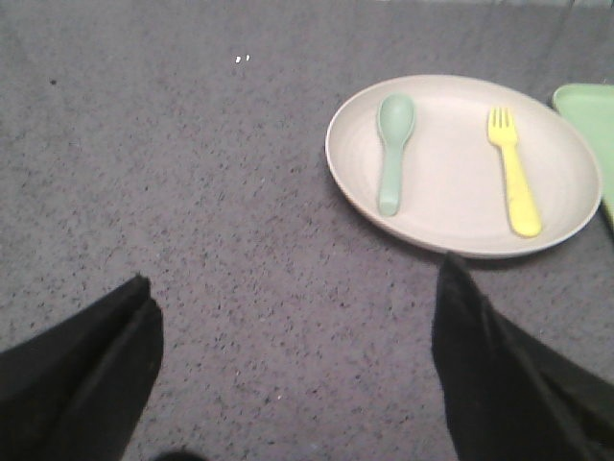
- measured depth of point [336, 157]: 40.4 centimetres.
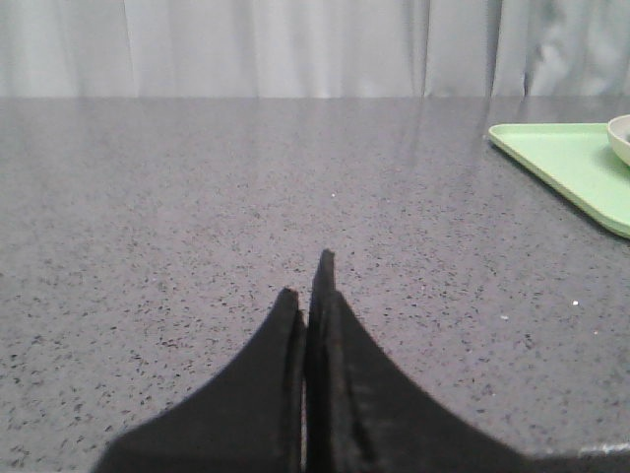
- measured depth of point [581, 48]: 74.3 centimetres.
